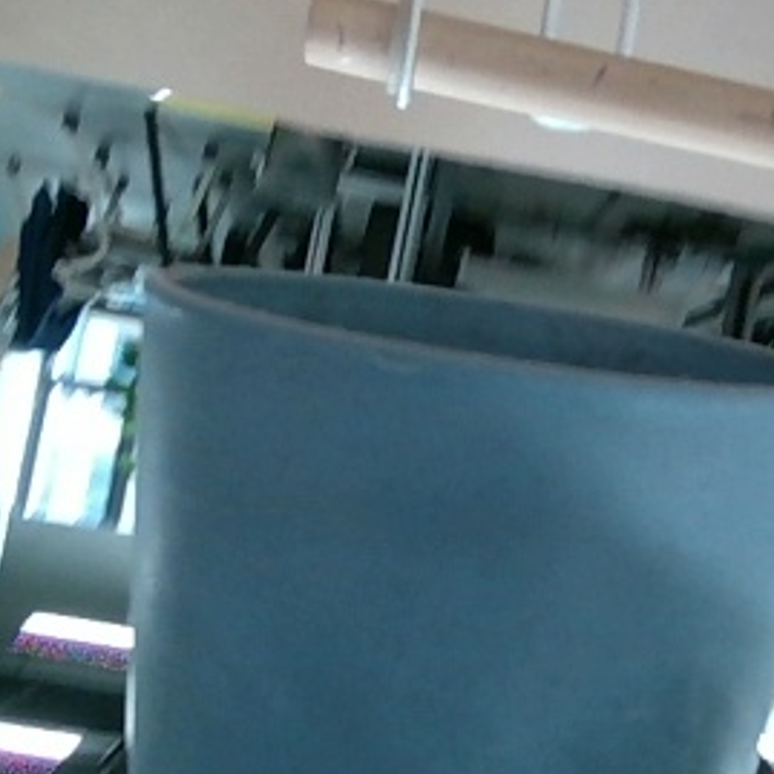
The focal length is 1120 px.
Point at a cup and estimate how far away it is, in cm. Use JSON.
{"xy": [473, 686], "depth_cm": 9.8}
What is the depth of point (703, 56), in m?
0.61
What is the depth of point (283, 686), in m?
0.10
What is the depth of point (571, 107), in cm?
19.8
